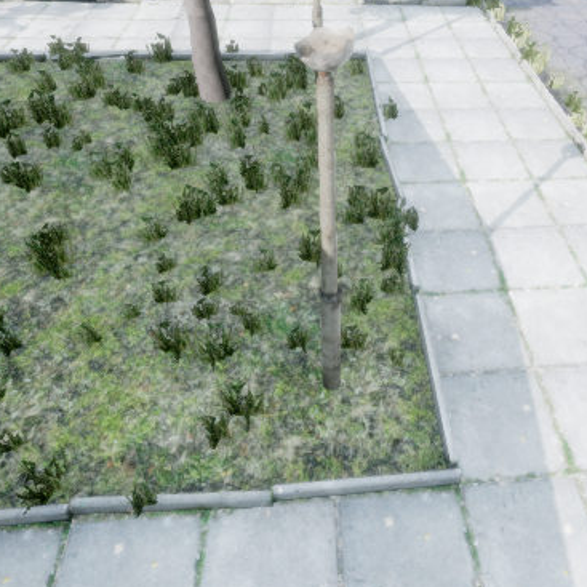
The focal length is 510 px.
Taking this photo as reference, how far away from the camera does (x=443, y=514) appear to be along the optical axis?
4213mm

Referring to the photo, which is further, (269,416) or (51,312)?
(51,312)

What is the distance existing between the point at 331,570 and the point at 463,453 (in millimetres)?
1369

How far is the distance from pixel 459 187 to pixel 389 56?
14.0 ft

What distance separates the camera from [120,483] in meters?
4.66

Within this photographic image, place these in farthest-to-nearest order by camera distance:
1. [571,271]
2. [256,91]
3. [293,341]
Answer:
[256,91], [571,271], [293,341]

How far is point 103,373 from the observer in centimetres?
533

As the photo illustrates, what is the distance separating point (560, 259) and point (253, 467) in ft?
13.4

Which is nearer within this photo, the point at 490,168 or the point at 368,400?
the point at 368,400

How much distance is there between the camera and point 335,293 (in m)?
3.97

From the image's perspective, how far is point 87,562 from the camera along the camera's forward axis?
4330mm

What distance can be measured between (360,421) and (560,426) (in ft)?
5.91

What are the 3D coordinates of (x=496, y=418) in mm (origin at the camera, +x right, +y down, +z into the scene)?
(1859, 1115, 4638)

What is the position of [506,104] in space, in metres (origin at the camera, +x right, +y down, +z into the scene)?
(3.70, -3.28, 8.10)

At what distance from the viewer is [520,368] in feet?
16.1

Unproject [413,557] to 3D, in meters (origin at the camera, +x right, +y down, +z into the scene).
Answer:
(0.93, 1.92, 4.06)

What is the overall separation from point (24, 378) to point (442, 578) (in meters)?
4.02

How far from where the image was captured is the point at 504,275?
5.67 m

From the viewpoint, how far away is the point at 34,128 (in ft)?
27.0

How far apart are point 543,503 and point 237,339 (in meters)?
3.11

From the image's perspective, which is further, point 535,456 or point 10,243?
point 10,243

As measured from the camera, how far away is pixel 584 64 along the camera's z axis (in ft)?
29.4

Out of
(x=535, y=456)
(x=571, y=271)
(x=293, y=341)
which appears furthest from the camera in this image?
(x=571, y=271)
